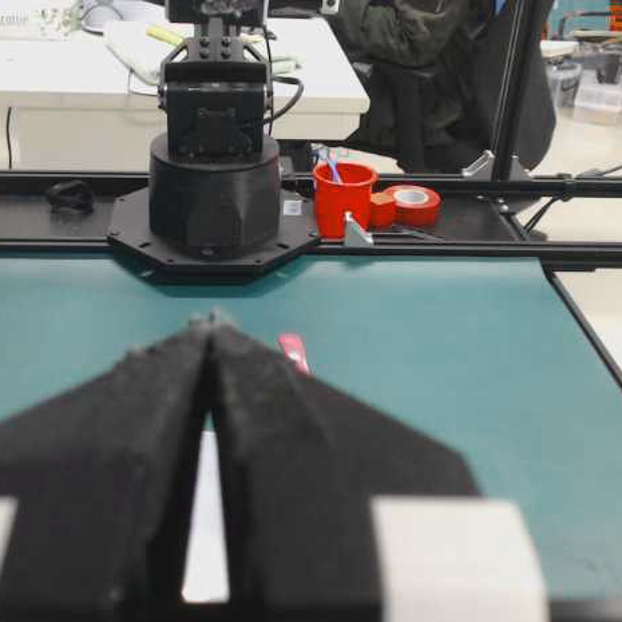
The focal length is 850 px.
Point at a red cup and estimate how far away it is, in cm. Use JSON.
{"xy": [344, 197], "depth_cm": 80.4}
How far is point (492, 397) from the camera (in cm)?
60.1
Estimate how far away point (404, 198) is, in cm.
85.9
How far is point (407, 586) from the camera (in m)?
0.056
